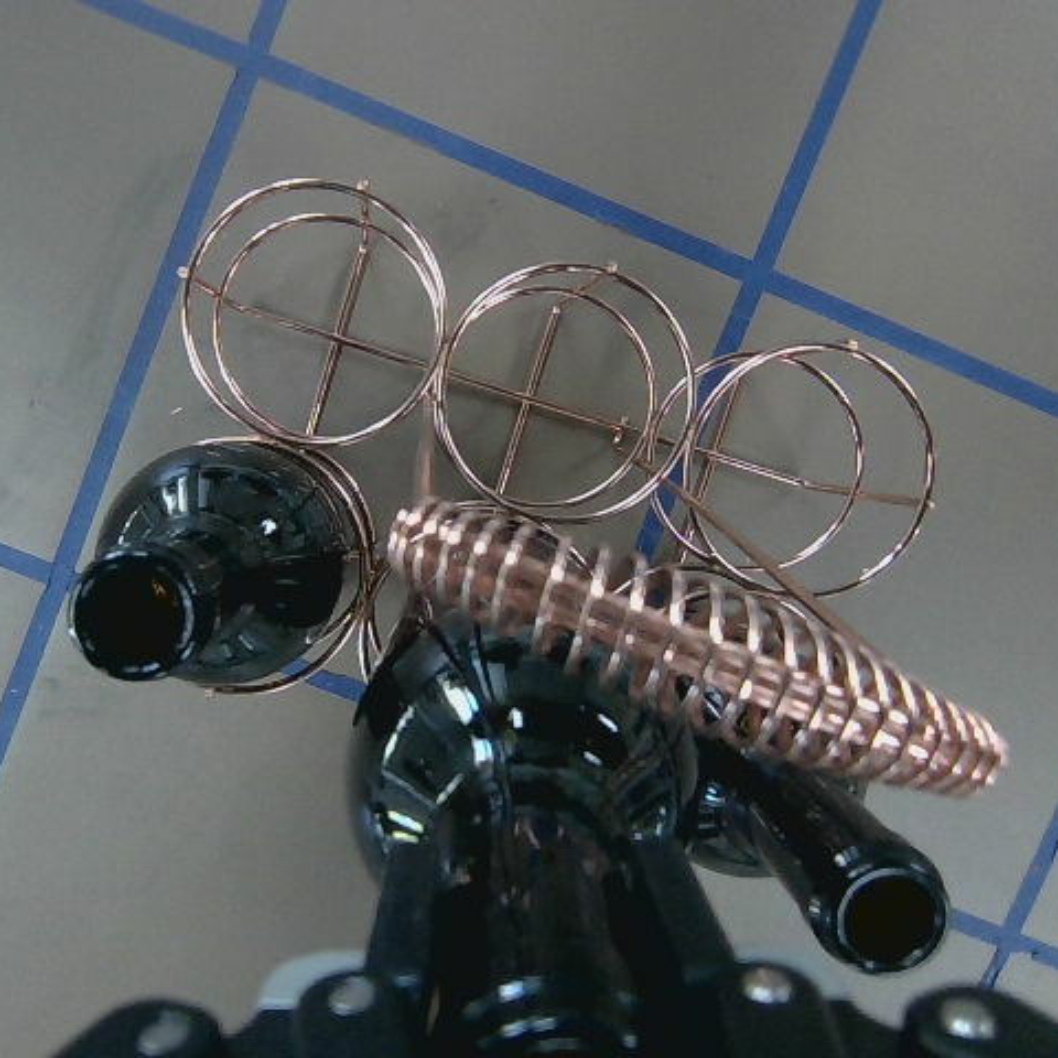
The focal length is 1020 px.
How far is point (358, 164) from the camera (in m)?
0.44
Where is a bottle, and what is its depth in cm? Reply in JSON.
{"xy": [223, 571], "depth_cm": 23.0}
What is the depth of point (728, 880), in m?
0.48
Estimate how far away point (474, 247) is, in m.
0.44
